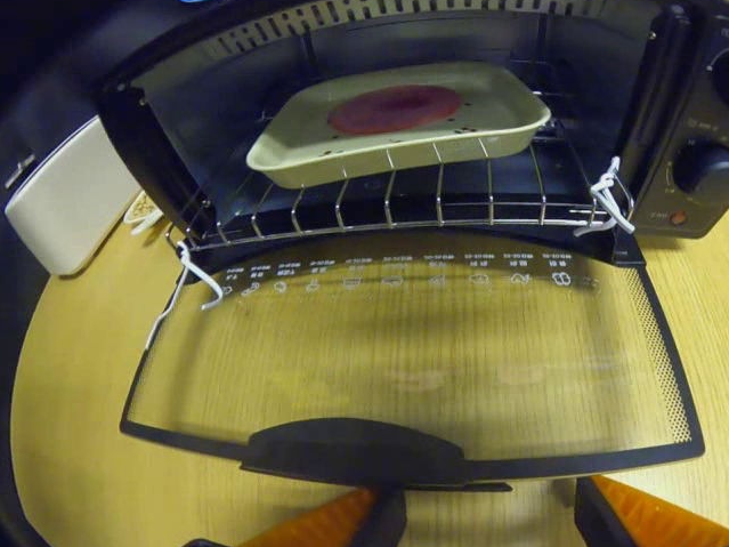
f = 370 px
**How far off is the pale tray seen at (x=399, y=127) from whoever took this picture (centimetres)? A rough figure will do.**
18 cm.

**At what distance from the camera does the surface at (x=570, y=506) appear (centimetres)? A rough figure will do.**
11 cm.

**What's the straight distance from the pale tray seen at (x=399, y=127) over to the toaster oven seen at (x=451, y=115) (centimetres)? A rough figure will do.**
3 cm.

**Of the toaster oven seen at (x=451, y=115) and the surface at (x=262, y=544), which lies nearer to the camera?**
The surface at (x=262, y=544).

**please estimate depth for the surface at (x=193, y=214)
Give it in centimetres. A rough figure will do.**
21 cm.

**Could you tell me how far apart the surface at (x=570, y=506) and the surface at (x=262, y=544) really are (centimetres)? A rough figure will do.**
13 cm.

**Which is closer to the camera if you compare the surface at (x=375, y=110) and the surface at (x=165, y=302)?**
The surface at (x=375, y=110).

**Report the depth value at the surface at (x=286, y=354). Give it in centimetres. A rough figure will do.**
19 cm.

